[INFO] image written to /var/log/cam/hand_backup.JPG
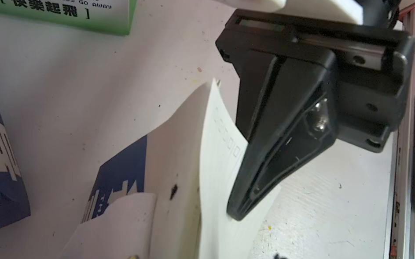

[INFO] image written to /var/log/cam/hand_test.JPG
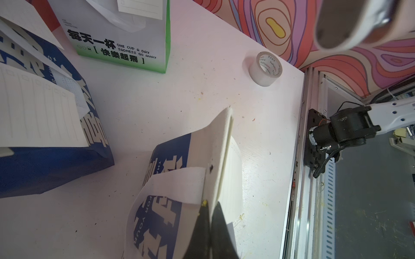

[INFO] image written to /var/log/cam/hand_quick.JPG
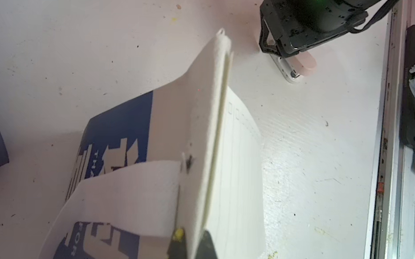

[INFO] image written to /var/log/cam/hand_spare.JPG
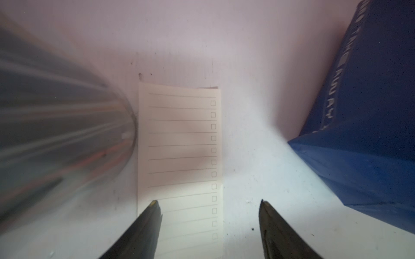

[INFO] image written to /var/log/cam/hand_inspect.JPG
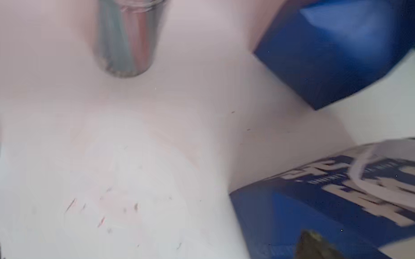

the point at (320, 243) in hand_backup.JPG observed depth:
38.7 centimetres
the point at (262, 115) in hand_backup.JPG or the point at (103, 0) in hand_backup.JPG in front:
the point at (262, 115) in hand_backup.JPG
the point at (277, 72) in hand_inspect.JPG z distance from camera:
43.6 centimetres
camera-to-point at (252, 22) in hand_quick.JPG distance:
42.0 centimetres
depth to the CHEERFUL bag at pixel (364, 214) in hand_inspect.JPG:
23.1 centimetres
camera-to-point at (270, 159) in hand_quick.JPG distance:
38.9 centimetres
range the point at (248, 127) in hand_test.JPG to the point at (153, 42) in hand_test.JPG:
30.9 centimetres
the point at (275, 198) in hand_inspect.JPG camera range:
28.9 centimetres
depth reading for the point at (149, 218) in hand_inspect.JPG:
34.4 centimetres
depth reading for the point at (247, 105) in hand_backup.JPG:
16.4 centimetres
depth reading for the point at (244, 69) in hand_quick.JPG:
40.1 centimetres
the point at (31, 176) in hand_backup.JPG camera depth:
32.8 centimetres
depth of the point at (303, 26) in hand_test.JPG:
50.7 centimetres
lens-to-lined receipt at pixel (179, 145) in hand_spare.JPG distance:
12.4 centimetres
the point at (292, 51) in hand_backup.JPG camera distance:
15.4 centimetres
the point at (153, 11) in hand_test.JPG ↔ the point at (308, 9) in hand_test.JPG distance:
49.7 centimetres
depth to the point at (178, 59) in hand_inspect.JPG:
40.9 centimetres
